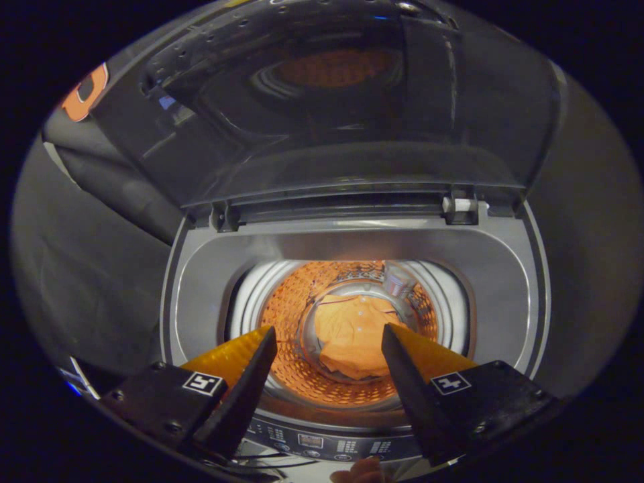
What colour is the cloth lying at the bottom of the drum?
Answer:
Orange
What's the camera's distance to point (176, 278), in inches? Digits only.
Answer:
8.6
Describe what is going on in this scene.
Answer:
A gripper with two jaws is held over an open top-loading washing machine with its dark lid raised. An orange cloth lies at the bottom of the drum. Part of a person's hand shows at the bottom edge, near the control panel.
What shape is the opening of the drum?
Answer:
Round
